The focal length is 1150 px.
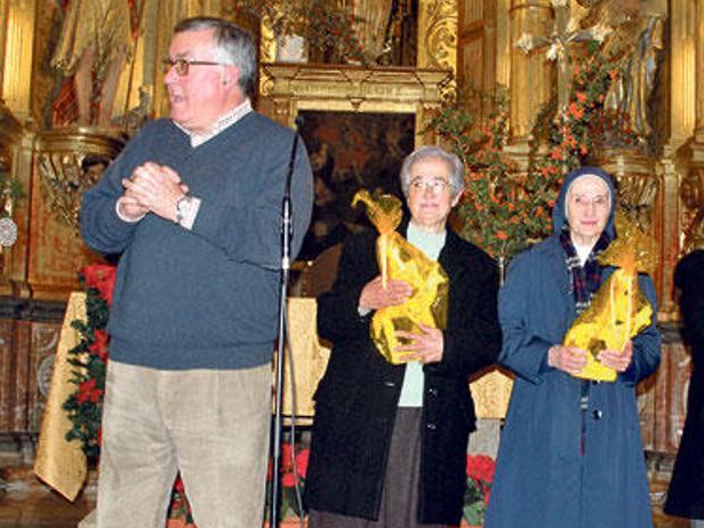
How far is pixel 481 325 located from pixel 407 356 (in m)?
0.30

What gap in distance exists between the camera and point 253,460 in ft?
9.34

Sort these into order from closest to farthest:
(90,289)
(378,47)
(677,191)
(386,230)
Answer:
(386,230) → (90,289) → (677,191) → (378,47)

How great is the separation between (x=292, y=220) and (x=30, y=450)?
542cm

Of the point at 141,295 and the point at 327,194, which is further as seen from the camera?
the point at 327,194

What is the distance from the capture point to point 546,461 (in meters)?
3.39

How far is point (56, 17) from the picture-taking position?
862cm

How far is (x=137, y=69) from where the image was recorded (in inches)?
338

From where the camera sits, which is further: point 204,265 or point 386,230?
point 386,230

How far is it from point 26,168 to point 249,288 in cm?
569

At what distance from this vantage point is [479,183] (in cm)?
551

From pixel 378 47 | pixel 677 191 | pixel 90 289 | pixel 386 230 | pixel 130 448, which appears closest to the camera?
pixel 130 448

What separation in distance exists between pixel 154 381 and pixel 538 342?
1.23 meters

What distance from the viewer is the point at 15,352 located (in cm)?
782

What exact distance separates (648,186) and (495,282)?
476cm

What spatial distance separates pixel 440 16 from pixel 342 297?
22.8ft

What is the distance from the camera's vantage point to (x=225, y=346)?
2.85 meters

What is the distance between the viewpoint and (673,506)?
3.61m

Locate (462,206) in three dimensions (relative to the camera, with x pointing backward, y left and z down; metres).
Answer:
(-5.75, -0.55, -0.29)

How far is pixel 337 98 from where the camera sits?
9305 millimetres

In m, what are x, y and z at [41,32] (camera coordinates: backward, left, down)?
(-8.49, 2.27, -1.69)

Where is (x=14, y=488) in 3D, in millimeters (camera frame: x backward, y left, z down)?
(-7165, 2079, 1384)

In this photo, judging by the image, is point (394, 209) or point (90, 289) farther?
point (90, 289)
